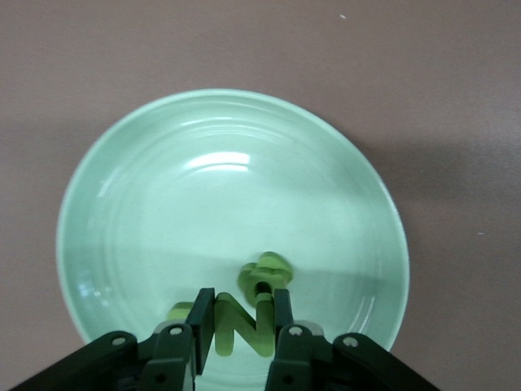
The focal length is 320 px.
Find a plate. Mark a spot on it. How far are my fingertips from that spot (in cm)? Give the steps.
Where the fingertips would meet: at (243, 318), depth ≈ 16.4 cm
Plate: at (208, 179), depth ≈ 18.7 cm
Ahead = object depth - fingertip depth = 18.7 - 16.4 = 2.3 cm
Right of the fingertips ≈ -2.2 cm
Down from the fingertips ≈ -7.4 cm
Straight-line distance = √(ahead² + right² + down²) = √(2.3² + (-2.2)² + (-7.4)²) = 8.1 cm
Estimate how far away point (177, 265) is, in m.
0.201
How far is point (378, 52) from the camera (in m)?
0.166
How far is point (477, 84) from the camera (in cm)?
16.2
